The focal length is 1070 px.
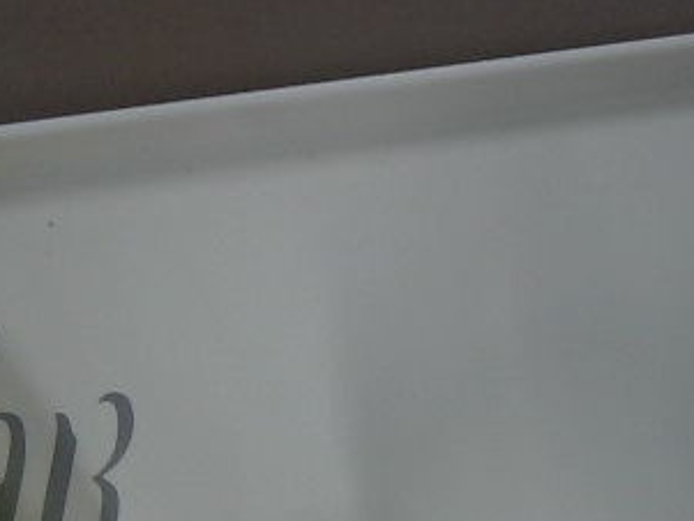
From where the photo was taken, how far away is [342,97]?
22.9cm

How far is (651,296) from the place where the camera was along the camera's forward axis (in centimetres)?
23.4

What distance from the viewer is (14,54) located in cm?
23.4

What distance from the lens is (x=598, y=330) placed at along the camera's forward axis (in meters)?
0.231

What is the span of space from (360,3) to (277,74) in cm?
2.5

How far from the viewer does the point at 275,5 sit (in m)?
0.241

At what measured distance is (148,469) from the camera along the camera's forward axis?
0.712ft

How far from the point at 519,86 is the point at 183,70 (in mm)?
73

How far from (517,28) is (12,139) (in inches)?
4.42

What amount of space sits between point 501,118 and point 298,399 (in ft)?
0.248

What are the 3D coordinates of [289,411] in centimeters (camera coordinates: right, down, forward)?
(-1.2, 3.1, 22.2)

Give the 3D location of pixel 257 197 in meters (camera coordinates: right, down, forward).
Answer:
(-0.019, -0.013, 0.230)

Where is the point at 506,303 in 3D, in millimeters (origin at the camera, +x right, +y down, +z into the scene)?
(34, 9, 231)

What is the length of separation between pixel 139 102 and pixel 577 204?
3.83 inches

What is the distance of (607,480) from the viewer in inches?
8.86

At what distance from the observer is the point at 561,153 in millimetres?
238

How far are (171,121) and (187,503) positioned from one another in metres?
0.079

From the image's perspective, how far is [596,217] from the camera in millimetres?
236
